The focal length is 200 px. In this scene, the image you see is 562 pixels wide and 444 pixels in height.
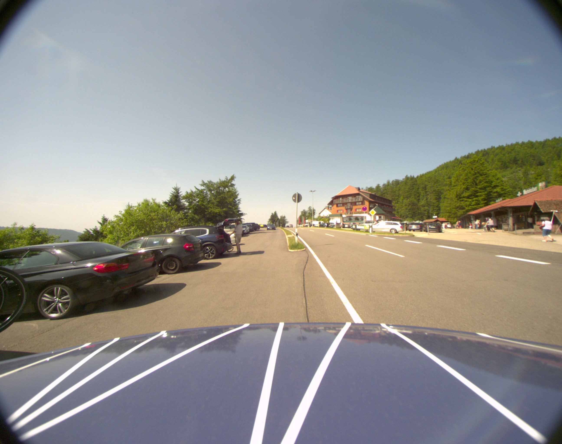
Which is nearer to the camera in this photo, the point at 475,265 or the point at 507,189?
the point at 475,265

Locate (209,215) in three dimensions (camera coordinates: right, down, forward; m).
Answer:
(-12.41, -1.48, 33.66)

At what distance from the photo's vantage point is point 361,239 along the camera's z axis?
16.4m

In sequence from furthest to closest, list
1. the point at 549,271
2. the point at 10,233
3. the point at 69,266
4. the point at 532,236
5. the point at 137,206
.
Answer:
the point at 137,206
the point at 532,236
the point at 10,233
the point at 549,271
the point at 69,266

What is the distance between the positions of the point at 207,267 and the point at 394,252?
882 cm

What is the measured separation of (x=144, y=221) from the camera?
23199 mm

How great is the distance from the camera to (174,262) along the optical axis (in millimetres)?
6734

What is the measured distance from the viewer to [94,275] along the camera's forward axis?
143 inches

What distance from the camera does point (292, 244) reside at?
1222cm

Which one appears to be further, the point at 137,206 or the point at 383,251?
the point at 137,206

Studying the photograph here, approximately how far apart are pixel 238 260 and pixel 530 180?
95205 millimetres

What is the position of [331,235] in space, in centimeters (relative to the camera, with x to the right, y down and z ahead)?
(552, 121, 2189)

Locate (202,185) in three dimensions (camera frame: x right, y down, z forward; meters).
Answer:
(-11.90, -5.76, 29.65)

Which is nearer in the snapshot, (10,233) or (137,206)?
(10,233)

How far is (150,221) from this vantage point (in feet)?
80.3

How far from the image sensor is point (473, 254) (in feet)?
28.1

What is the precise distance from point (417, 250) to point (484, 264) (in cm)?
327

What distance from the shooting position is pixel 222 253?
965 cm

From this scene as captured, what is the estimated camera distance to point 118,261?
14.9ft

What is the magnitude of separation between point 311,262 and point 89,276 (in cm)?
657

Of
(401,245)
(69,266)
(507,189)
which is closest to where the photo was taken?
(69,266)

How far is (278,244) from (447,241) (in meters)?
12.1

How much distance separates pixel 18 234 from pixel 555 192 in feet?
179
